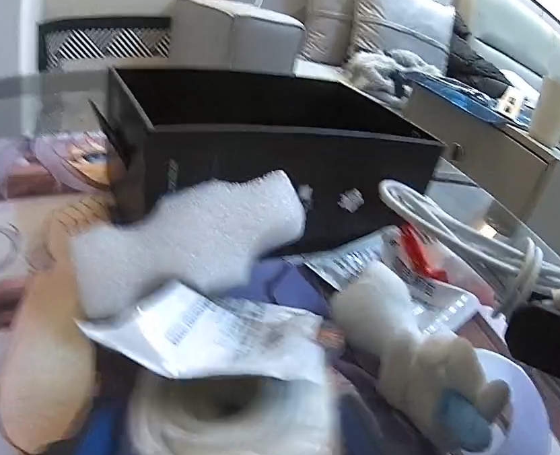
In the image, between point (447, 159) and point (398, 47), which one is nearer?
point (447, 159)

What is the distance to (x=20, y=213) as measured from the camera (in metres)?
0.207

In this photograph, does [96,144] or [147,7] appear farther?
[147,7]

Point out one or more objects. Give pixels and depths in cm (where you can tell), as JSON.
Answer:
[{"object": "bagged white cord coil", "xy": [230, 441]}, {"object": "printed paper packet", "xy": [217, 333], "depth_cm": 12.2}]

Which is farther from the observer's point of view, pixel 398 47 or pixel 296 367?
pixel 398 47

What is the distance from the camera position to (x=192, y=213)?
0.497ft

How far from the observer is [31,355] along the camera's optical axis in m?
0.134

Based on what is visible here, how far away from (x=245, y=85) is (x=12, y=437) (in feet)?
0.797

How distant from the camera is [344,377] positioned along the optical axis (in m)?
0.164

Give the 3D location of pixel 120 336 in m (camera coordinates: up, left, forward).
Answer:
(-0.031, 0.045, 0.109)

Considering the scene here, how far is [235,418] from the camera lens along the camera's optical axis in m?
0.101

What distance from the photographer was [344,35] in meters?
1.458

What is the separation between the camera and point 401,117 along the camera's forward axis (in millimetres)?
264

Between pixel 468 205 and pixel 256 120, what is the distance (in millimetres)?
225

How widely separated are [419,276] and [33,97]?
0.434 meters

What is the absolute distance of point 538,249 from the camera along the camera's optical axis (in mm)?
119

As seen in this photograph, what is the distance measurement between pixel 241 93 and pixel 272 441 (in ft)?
0.753

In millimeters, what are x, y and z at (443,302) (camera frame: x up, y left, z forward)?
(-36, -85, 200)
